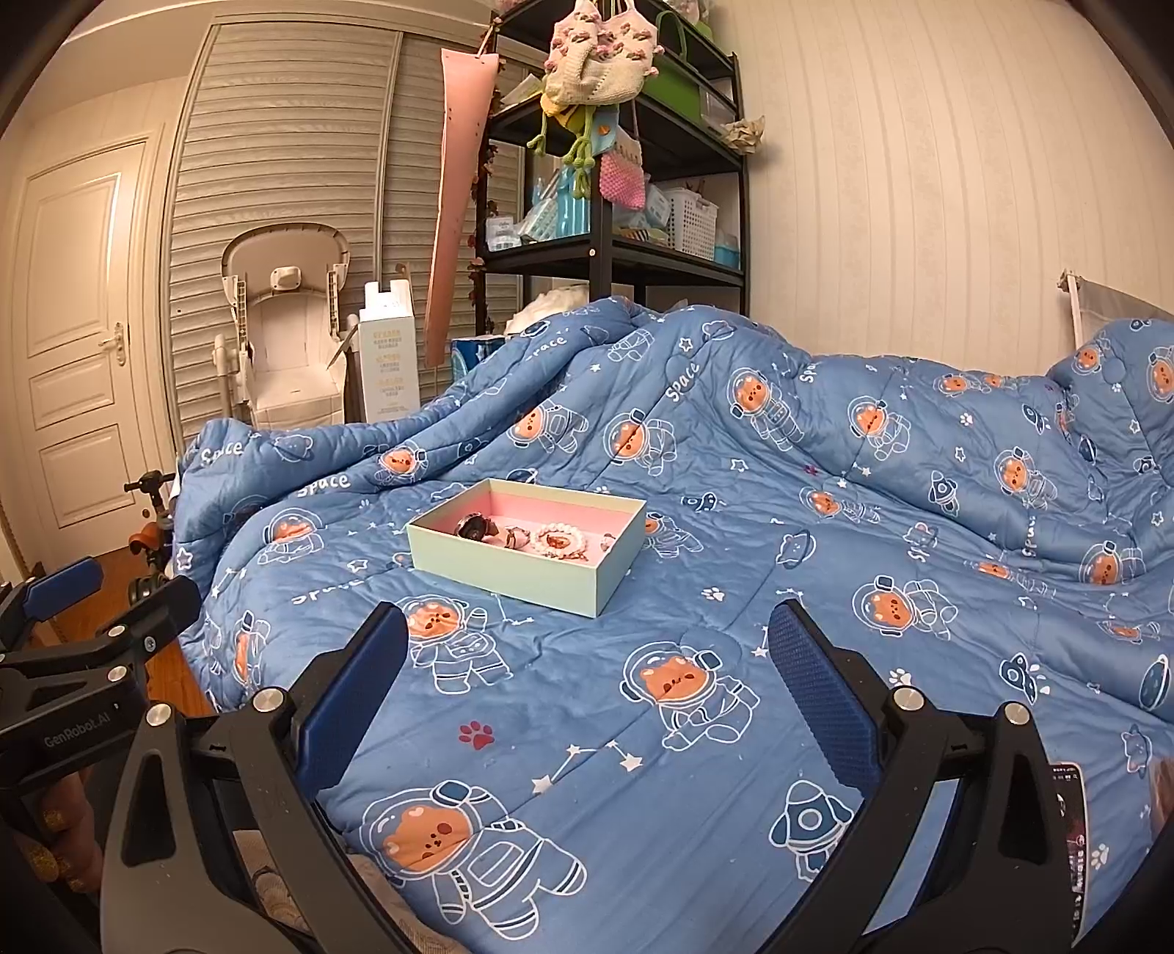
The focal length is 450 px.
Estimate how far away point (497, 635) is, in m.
0.332
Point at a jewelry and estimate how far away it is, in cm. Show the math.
Position in the image: (560, 541)
Edges: (532, 541), (585, 541)
Size in the image = 585 − 532 = 53 px
Real size ≈ 5.8 cm
Depth = focal length × real size / size in the image = 450 × 5.8 / 53 = 49.2 cm
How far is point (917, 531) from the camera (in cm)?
47.0
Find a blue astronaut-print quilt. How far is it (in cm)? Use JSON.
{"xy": [621, 780], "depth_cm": 20.7}
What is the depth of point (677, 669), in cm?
30.2
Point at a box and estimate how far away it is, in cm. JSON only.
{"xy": [580, 588], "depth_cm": 35.0}
